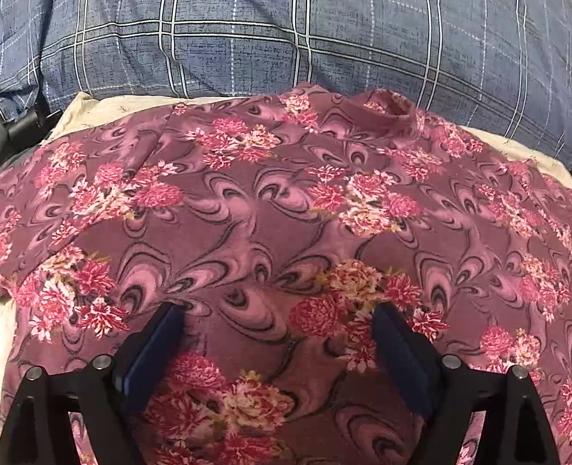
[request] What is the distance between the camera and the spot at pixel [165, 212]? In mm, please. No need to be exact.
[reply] 135
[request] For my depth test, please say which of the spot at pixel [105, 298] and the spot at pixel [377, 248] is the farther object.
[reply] spot at pixel [377, 248]
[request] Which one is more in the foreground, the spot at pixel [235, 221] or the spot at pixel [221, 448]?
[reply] spot at pixel [221, 448]
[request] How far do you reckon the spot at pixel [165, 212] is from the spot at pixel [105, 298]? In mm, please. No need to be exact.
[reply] 56
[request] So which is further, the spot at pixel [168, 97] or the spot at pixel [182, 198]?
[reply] spot at pixel [168, 97]
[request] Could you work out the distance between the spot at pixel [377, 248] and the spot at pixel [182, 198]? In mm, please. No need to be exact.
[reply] 110
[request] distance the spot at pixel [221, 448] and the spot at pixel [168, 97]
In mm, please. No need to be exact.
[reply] 324
